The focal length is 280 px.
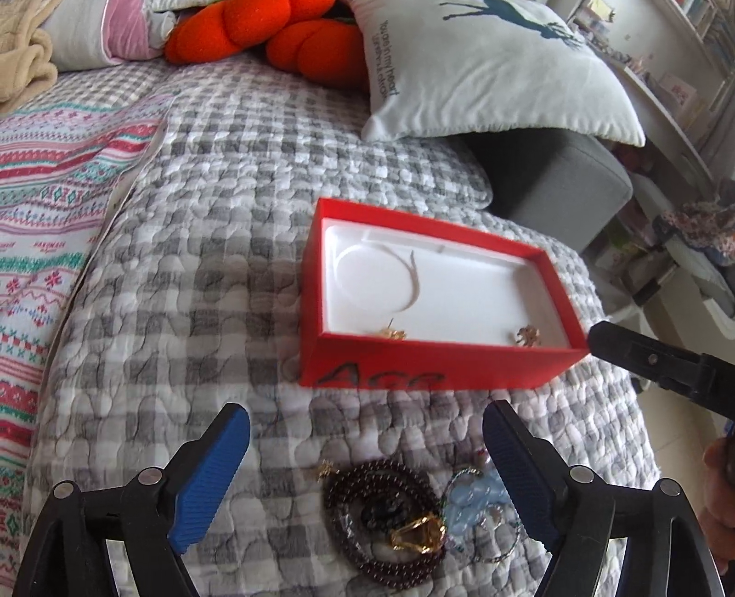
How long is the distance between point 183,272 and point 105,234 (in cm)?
9.8

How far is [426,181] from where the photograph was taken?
1.285 feet

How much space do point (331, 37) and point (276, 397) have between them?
555mm

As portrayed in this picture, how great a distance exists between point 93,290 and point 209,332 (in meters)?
0.094

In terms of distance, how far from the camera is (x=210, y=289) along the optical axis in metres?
0.194

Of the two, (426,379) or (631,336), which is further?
(426,379)

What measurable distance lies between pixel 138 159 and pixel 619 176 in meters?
0.597

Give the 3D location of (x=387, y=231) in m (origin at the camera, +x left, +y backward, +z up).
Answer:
(-0.012, -0.210, 0.048)

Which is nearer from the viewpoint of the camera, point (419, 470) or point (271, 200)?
point (419, 470)

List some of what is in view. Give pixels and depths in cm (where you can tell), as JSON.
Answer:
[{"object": "white deer pillow", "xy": [487, 69], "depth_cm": 31.8}, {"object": "gold ring", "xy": [528, 335]}, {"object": "small gold earring", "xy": [392, 333]}, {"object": "red box", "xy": [440, 367], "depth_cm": 17.5}, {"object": "patterned blanket", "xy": [55, 192]}, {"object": "thin chain", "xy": [413, 280]}]

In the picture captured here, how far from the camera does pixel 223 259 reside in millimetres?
210

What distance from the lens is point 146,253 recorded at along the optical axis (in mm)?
192

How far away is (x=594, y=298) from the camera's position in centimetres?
35.0

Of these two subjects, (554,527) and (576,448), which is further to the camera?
(576,448)

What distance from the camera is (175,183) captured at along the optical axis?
9.46 inches

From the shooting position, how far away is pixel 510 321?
0.696ft

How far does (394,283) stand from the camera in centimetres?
20.0

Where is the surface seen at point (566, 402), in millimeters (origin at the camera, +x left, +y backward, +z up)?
(-161, -235, -76)
